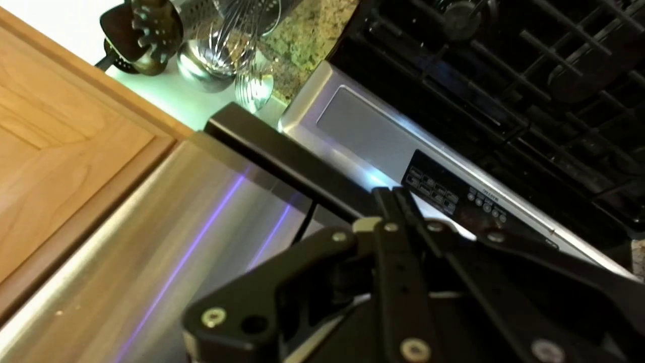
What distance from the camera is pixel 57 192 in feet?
0.765

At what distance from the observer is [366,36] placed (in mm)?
714

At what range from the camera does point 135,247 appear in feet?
0.546

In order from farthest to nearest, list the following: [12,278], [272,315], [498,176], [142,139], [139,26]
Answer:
[498,176]
[139,26]
[142,139]
[12,278]
[272,315]

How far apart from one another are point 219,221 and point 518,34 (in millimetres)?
617

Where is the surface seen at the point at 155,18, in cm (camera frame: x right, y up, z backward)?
(-25.3, 24.6, -55.4)

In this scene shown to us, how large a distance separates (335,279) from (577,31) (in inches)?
25.29

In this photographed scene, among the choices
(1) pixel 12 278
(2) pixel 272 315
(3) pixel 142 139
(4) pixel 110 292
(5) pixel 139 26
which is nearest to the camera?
(2) pixel 272 315

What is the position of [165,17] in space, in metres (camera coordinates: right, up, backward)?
(-0.243, 0.252, -0.565)

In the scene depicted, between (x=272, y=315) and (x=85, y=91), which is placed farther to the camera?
(x=85, y=91)

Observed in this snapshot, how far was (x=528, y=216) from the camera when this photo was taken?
68.5 cm

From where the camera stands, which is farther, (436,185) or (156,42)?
(436,185)

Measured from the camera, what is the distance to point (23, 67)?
0.262 meters

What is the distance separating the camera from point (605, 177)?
731 millimetres

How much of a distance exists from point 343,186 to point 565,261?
146 mm

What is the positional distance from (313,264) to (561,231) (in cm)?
73.9

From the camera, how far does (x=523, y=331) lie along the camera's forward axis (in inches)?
2.94

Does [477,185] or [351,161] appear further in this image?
[477,185]

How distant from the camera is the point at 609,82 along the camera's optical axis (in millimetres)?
597

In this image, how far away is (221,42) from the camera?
59.9 cm

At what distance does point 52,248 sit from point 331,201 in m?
0.165

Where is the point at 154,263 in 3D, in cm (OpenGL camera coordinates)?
(-7.6, -3.7, -16.6)

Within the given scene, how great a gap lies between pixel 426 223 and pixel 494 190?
0.613 m
